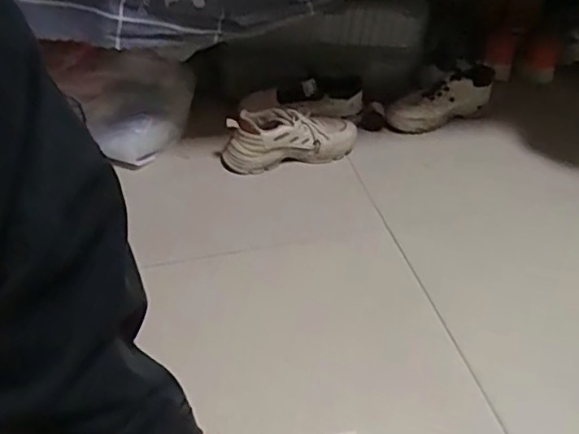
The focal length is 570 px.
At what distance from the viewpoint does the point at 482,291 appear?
4.436 feet

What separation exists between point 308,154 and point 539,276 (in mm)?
582

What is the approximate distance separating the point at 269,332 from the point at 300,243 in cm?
18.2

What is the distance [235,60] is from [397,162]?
444 mm

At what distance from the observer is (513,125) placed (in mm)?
1374

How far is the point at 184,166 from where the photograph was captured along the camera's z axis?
3.902ft

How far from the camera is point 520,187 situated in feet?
4.025

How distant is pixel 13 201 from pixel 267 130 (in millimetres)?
925

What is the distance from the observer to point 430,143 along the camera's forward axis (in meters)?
1.307

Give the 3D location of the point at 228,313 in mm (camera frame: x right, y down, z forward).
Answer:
(-114, 182, 1079)

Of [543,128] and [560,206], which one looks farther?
[543,128]

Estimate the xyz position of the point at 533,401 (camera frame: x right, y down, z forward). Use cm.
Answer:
(56.0, 42.4, 131.0)

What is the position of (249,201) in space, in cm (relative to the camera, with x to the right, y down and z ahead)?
(-7.8, -2.9, 110.9)

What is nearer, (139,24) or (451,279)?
(139,24)

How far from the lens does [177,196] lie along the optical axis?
1139mm

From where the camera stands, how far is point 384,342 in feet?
3.244

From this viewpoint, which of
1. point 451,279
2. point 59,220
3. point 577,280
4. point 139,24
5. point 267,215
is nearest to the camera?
point 59,220

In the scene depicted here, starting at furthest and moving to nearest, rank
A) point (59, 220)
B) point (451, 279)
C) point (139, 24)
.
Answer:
point (451, 279)
point (139, 24)
point (59, 220)

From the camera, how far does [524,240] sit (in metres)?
1.245

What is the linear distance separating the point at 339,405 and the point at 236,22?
2.330 ft

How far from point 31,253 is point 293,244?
2.599 feet

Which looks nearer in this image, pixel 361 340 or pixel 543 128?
pixel 361 340

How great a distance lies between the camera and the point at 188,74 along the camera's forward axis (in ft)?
3.969
